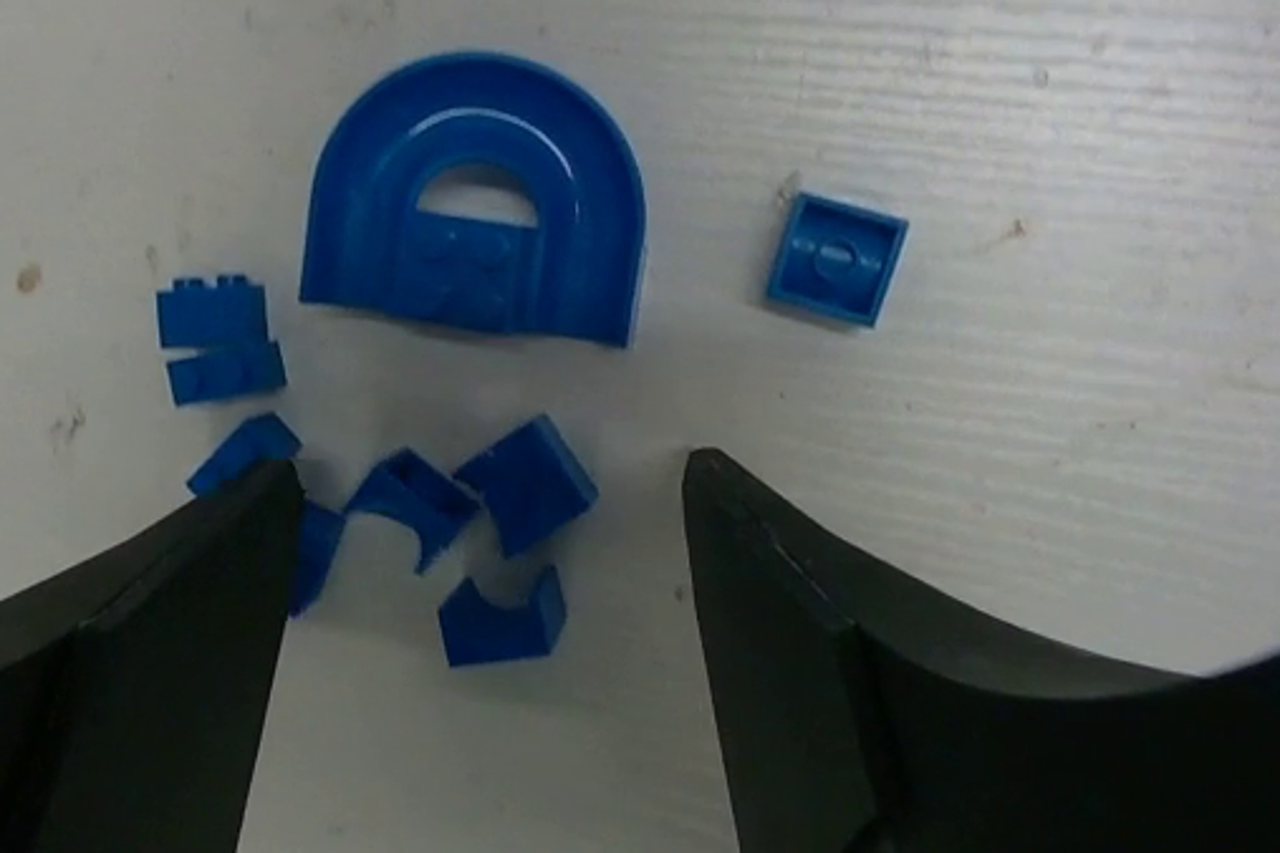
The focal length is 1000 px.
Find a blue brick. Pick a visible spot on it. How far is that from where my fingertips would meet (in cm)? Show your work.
Where the fingertips would meet: at (490, 474), depth ≈ 14.9 cm
Blue brick: at (528, 478), depth ≈ 15.3 cm
Ahead = object depth − fingertip depth = 15.3 − 14.9 = 0.4 cm
Right of the fingertips ≈ 0.6 cm
Down from the fingertips ≈ 0.1 cm
Distance = √(ahead² + right² + down²) = √(0.4² + 0.6² + 0.1²) = 0.7 cm
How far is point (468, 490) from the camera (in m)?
0.159
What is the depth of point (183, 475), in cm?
17.2
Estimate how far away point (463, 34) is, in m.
0.156
